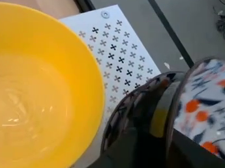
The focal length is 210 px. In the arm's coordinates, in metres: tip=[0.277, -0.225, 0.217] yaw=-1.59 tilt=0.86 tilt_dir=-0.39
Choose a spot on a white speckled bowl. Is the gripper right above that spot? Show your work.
White speckled bowl: pixel (218, 110)
Going straight down, the gripper lands at: (148, 135)
Error right in the image ≈ 0.073 m
Error up in the image ≈ 0.032 m
Image right, in the arm's axes = (cos(yaw), sin(yaw)) = (cos(-1.59), sin(-1.59)) = (-0.019, -1.000)
Image up, in the arm's axes = (-sin(yaw), cos(yaw)) = (1.000, -0.019)
Move = error right × image right + error up × image up = 0.073 × (-0.019, -1.000) + 0.032 × (1.000, -0.019) = (0.031, -0.074) m
Target = tip + move = (0.277, -0.225) + (0.031, -0.074) = (0.308, -0.299) m
Length of the move = √(0.031² + (-0.074)²) = 0.080 m
Lined up (within 0.02 m)? 0.080 ≥ 0.02, so no
